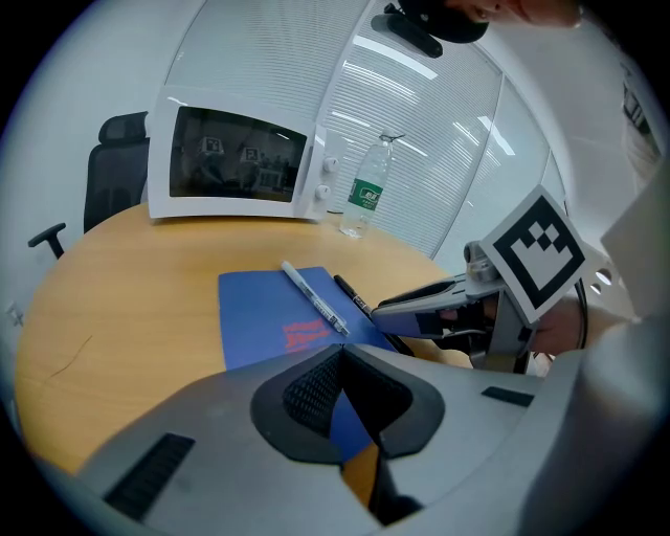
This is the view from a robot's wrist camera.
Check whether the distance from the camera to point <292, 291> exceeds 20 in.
No
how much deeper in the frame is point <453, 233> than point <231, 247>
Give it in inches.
31.6 in
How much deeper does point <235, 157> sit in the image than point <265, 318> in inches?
3.6 in
